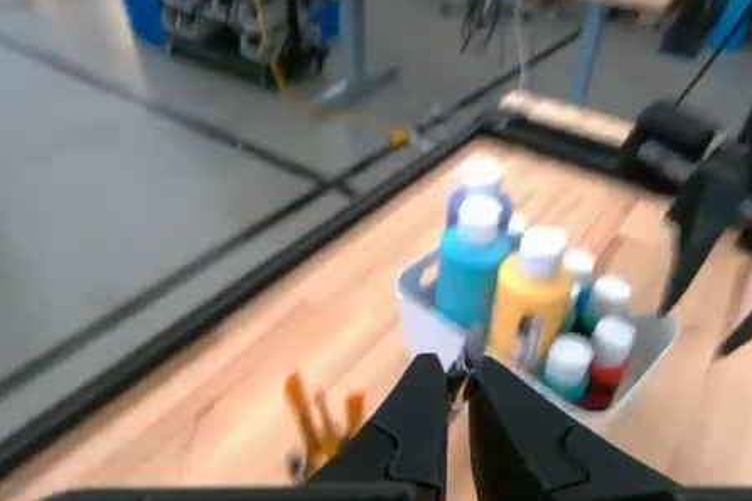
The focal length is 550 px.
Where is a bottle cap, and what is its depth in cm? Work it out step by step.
Position in the image: (543, 243)
Opposite edges: (542, 226), (542, 279)
Apparent size = 279 - 226 = 53 px
Real size: about 3.3 cm
Depth = focal length * real size / apparent size = 550 * 3.3 / 53 = 34.2 cm
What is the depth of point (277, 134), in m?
2.60
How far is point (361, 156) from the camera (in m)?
2.47
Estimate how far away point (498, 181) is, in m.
0.40
